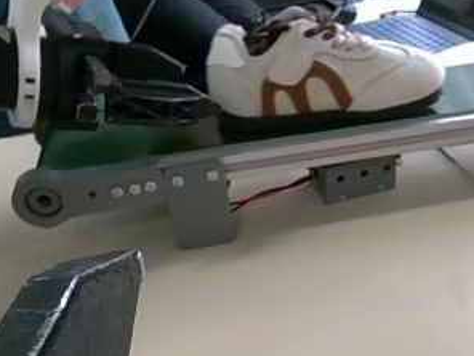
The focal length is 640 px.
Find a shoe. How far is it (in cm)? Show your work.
Location: (295, 71)
Endpoints: (206, 74), (435, 60)
Size in the image = √((435 − 206)² + (74 − 60)²) = 229 px
Physical size ≈ 14.8 cm
Distance from the camera = focal length × physical size ÷ size in the image = 640 × 14.8 ÷ 229 = 41.4 cm
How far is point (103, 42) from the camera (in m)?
0.376
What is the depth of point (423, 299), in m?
0.354
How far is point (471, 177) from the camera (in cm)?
45.6
